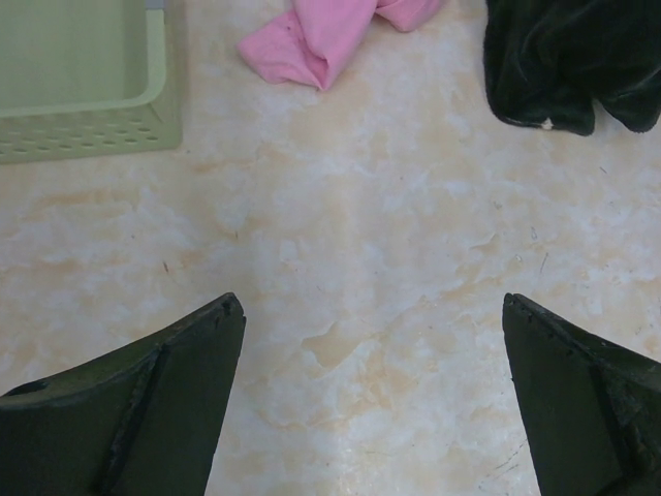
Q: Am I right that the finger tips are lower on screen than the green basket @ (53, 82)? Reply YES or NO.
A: YES
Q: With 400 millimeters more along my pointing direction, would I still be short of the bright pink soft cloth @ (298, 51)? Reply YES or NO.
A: NO
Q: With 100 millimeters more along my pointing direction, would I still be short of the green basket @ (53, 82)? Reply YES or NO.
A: YES
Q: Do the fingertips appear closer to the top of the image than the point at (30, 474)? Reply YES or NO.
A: YES
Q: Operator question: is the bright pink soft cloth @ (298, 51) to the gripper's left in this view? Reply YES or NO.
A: YES
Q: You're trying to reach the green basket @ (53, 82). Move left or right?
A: left
